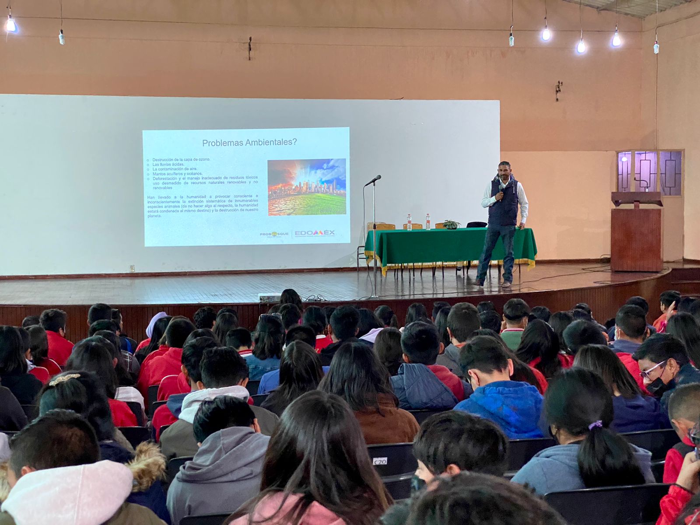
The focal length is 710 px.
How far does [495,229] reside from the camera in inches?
320

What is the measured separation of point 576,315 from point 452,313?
1.20 metres

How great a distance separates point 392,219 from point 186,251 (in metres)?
3.25

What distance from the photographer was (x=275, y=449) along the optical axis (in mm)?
1408

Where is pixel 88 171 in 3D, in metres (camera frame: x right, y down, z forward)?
(-3.90, -1.35, 10.53)

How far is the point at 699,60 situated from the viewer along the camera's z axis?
1142 cm

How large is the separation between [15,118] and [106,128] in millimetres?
1267

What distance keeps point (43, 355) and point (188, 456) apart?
216cm

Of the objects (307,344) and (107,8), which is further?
(107,8)

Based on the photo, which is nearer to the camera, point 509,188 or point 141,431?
point 141,431

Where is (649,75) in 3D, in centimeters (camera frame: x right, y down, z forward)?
(538, -337, 1268)

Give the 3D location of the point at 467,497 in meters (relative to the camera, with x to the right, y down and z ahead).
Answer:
(0.12, 0.23, 0.70)

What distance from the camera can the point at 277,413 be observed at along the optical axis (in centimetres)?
273

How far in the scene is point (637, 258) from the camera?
968cm

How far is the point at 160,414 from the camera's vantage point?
111 inches

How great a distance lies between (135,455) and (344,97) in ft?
34.5

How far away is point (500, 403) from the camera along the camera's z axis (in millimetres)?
2381

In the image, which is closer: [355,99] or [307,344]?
[307,344]

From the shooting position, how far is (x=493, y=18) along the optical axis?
1232cm

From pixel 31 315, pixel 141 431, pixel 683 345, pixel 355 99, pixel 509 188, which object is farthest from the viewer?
pixel 355 99

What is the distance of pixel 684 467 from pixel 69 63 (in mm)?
11353

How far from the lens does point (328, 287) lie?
867cm

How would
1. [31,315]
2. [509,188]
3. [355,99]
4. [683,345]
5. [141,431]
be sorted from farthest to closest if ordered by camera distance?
[355,99], [509,188], [31,315], [683,345], [141,431]
